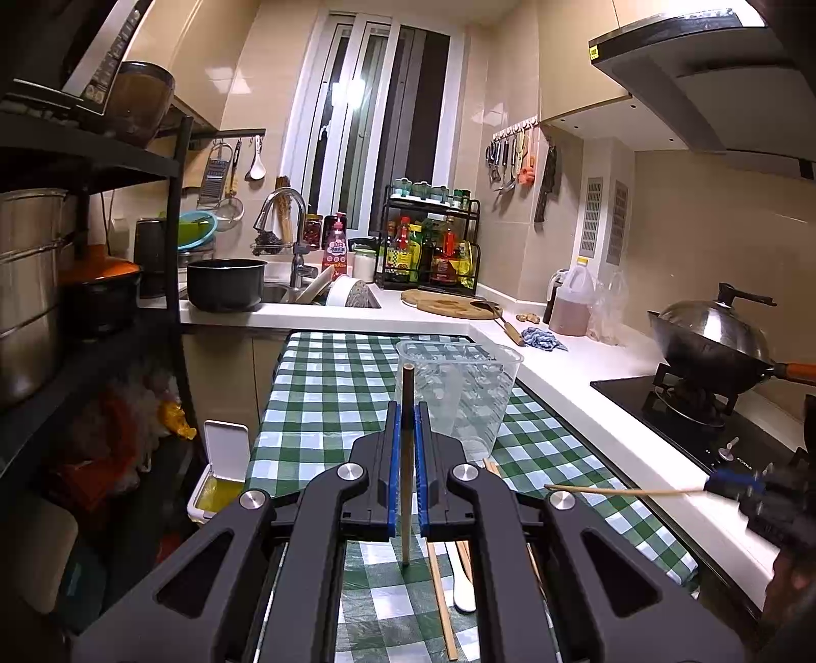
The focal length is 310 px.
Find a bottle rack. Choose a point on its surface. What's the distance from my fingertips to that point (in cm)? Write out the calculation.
Where the fingertips would meet: pixel (408, 413), depth: about 13.1 cm
Bottle rack: pixel (406, 279), depth: about 124.2 cm
Ahead = object depth - fingertip depth = 124.2 - 13.1 = 111.1 cm
Right of the fingertips: about -0.9 cm
Down from the fingertips: about -24.2 cm
Total distance = sqrt(ahead^2 + right^2 + down^2) = sqrt(111.1^2 + (-0.9)^2 + (-24.2)^2) = 113.7 cm
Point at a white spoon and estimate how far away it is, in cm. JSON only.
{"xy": [463, 588], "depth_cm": 20.5}
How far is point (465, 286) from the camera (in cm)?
129.1
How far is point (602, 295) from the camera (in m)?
0.856
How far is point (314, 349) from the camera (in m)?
0.695
